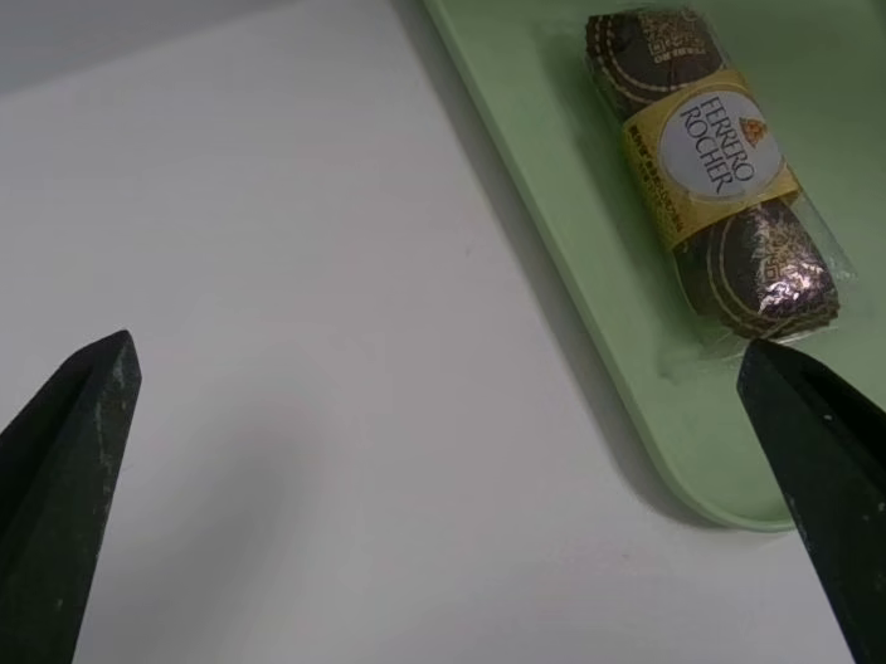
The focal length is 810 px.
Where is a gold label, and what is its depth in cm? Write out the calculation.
Position in the image: (707, 161)
Edge pixels: (676, 93), (731, 214)
Size in the image = √((731 − 676)² + (214 − 93)²) = 133 px
Real size ≈ 4.1 cm
Distance = focal length × real size / size in the image = 810 × 4.1 / 133 = 25.0 cm
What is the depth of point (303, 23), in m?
0.28
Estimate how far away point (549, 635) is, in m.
0.23
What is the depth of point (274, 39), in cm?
27.2
